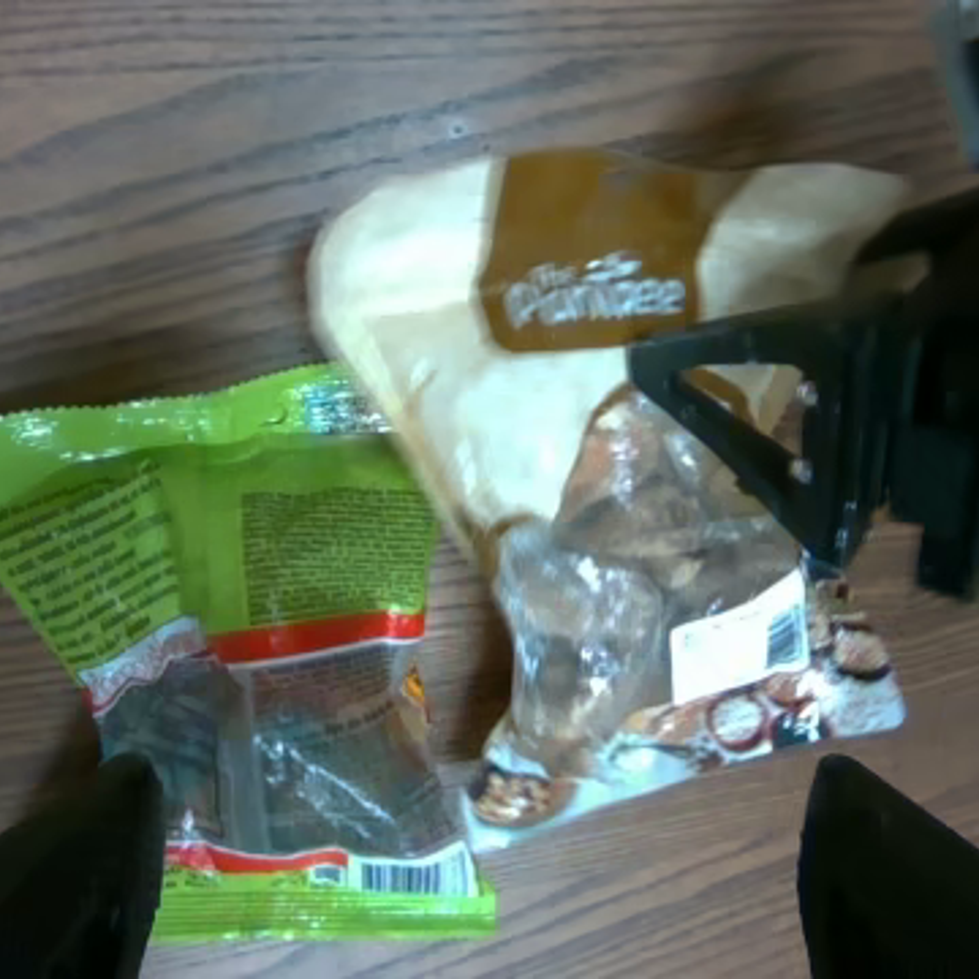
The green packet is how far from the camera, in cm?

Approximately 24.1 cm.

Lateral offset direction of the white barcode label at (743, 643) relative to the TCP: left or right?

Right.

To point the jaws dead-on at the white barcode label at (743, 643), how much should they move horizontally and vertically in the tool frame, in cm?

Right by 8.7 cm, down by 9.5 cm.

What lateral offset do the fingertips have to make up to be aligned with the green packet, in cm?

Left by 7.4 cm.

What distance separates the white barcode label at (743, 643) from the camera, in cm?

Approximately 28.1 cm.

